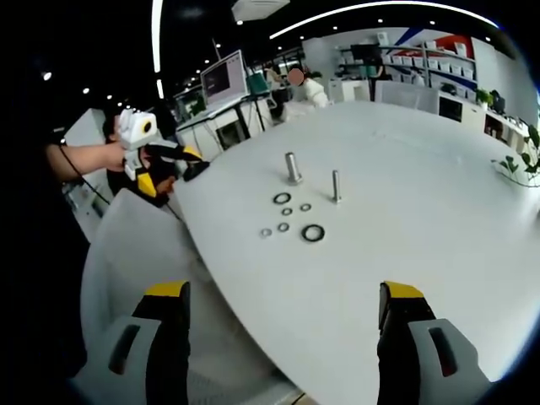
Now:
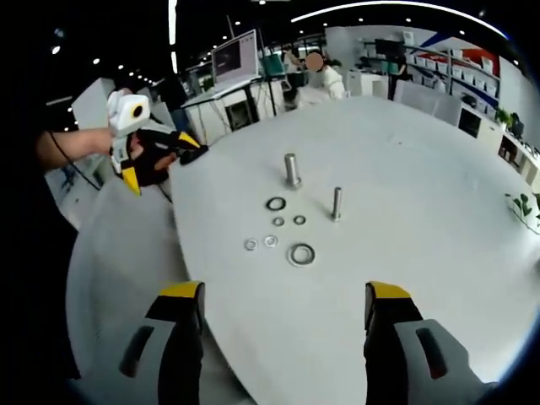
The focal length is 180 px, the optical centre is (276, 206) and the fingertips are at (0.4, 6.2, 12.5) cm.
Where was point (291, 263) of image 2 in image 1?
[304, 242]
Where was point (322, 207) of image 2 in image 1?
[324, 194]
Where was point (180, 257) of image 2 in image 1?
[198, 258]
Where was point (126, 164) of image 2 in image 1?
[140, 170]
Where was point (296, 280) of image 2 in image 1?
[310, 256]
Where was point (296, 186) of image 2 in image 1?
[298, 182]
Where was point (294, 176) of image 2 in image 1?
[295, 173]
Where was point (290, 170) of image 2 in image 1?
[291, 167]
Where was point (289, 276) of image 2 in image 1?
[304, 253]
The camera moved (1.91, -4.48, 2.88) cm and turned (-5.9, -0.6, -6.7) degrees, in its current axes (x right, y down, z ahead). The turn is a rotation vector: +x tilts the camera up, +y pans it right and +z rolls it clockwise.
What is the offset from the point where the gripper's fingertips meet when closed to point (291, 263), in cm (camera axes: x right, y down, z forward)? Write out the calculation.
Same point in image 1: (304, 242)
Lens distortion: small
With the camera's turn undone = (304, 242) rotated by (5.9, 0.6, 6.7) degrees = (302, 226)
Parallax in y = 226 - 263 = -37 px
Pixels from centre = 226 - 206 = 20 px
Depth = (focal length * move down - pixels from centre * move ahead) / parallax = (180 * (-4.48) - 20 * 2.88) / (-37) = (-806.4 - 57.6) / (-37) = -864 / (-37) = 23.4 cm
Right of the camera ~ 2.1 cm
Down from the camera ~ 7.7 cm
Offset = (right, down, depth) - fingertips = (2.1, 7.7, 23.4) - (0.4, 6.2, 12.5) = (1.7, 1.5, 10.9) cm
Between the fingers? no
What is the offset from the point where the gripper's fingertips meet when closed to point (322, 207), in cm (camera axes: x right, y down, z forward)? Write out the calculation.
Same point in image 1: (324, 194)
Lens distortion: small
With the camera's turn undone = (324, 194) rotated by (5.9, 0.6, 6.7) degrees = (329, 181)
Parallax in y = 181 - 207 = -26 px
Pixels from centre = 181 - 206 = -25 px
Depth = (focal length * move down - pixels from centre * move ahead) / parallax = (180 * (-4.48) - (-25) * 2.88) / (-26) = (-806.4 - (-72)) / (-26) = -734.4 / (-26) = 28.2 cm
Right of the camera ~ 7.5 cm
Down from the camera ~ 0.2 cm
Offset = (right, down, depth) - fingertips = (7.5, 0.2, 28.2) - (0.4, 6.2, 12.5) = (7.1, -6.0, 15.7) cm
Between the fingers? no
